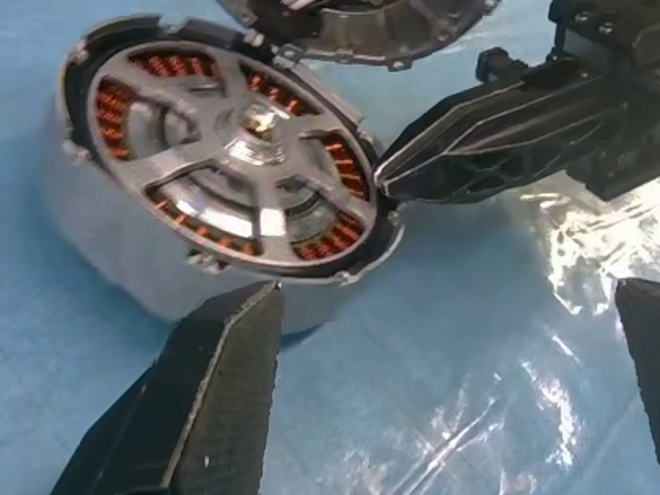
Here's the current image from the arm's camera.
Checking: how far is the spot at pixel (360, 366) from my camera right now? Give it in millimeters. 178 mm
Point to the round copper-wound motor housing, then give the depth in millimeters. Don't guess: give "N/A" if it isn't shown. (153, 267), 141 mm
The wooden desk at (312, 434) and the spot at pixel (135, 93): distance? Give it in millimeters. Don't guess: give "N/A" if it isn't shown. N/A
